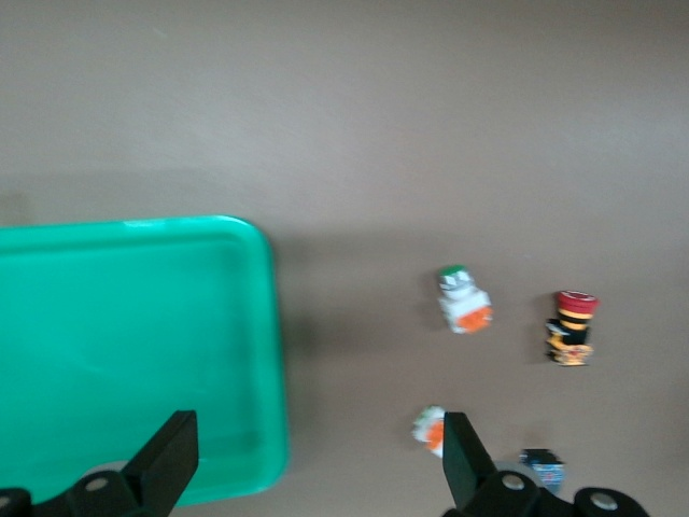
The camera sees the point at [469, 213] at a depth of 411 mm.
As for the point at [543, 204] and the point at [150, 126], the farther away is the point at [543, 204].
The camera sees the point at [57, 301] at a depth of 359 mm.
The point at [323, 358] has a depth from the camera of 411 mm.
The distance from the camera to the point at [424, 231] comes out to 407 mm.
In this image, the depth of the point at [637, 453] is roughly 502 mm.
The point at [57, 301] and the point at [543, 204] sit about 465 mm from each other.
